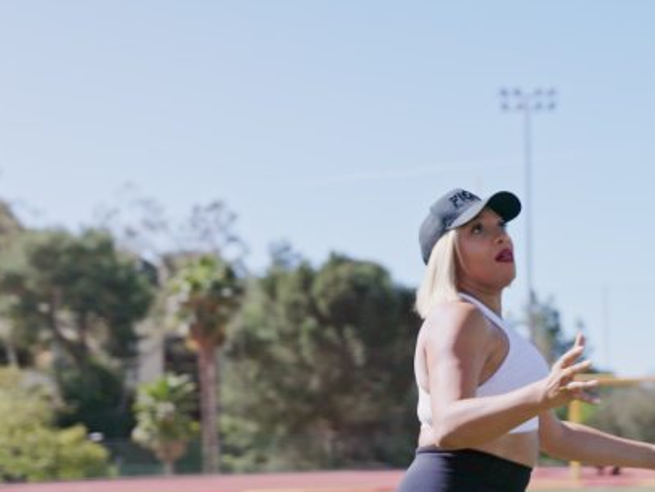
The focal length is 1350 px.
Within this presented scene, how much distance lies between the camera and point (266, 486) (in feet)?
81.7

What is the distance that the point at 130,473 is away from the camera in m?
37.7

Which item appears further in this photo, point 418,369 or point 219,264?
point 219,264

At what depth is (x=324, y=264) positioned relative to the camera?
151 ft

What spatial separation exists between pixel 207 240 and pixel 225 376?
18.2 m

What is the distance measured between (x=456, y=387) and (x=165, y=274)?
2374 inches

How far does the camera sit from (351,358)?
44.1 metres

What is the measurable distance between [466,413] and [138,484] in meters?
25.8

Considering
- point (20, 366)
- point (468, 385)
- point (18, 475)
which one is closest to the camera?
point (468, 385)

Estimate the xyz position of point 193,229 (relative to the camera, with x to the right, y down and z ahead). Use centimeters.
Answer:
(-627, -79, 6351)

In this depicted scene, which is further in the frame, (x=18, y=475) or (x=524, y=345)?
(x=18, y=475)

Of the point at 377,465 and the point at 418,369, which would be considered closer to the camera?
the point at 418,369

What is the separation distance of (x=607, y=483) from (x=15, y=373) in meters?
28.7

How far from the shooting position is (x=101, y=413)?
1928 inches

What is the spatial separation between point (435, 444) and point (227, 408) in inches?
1699

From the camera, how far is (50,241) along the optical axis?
5372cm

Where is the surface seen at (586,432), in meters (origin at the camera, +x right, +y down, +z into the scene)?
(0.69, 0.50, 3.60)

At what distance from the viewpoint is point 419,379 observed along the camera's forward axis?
3064 millimetres

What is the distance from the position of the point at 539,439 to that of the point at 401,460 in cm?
3651

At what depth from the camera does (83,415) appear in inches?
1905

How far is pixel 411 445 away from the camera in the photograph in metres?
39.3

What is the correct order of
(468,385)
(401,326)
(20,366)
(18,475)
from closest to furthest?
(468,385), (18,475), (401,326), (20,366)

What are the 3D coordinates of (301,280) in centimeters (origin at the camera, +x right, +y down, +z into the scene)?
(-87, 118, 4591)
